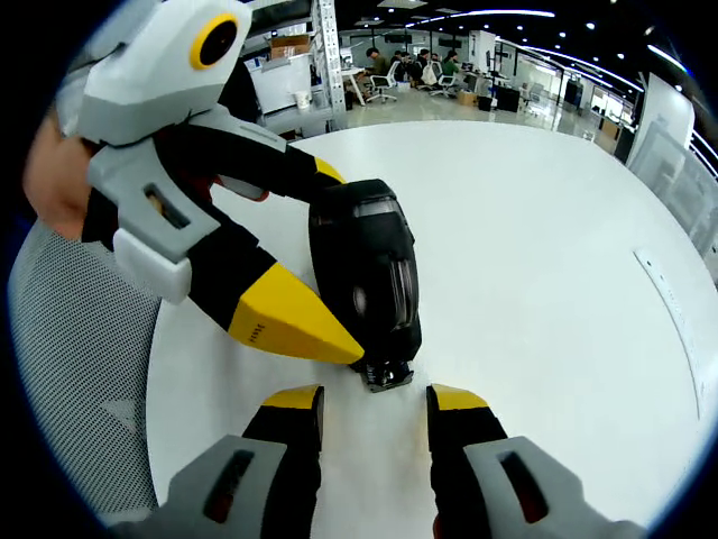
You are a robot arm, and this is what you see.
Need the farther of the point at (415, 384) and the point at (545, 219) from the camera.
Answer:
the point at (545, 219)
Compare the depth of the point at (245, 364) and the point at (203, 117). Which is farther?
Answer:
the point at (245, 364)
What's the spatial distance between the point at (415, 384) and the point at (245, 364)?
Answer:
4.5 inches
Which is at less depth: the point at (452, 347) or the point at (517, 167)?
Answer:
the point at (452, 347)
So how far away from us is the point at (413, 265) in this picture?
Answer:
3.9 inches
